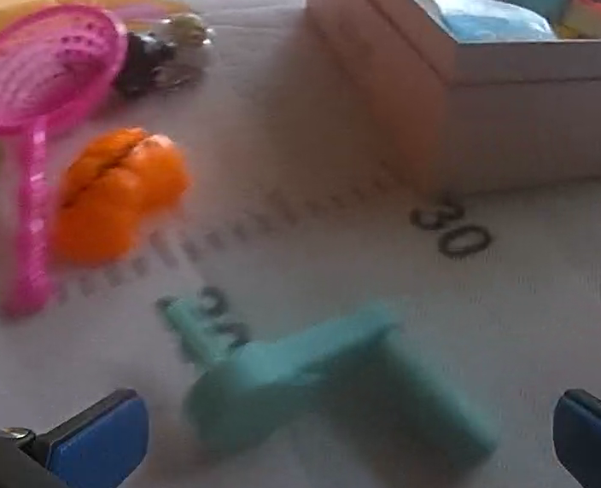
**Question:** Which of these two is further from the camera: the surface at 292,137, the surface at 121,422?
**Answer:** surface at 292,137

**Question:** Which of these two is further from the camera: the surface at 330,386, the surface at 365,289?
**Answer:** surface at 365,289

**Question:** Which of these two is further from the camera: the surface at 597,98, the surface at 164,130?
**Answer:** surface at 164,130

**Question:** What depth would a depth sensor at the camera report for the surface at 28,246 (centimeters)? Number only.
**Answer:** 20.1

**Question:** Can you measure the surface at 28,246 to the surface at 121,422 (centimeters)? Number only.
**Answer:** 10.6

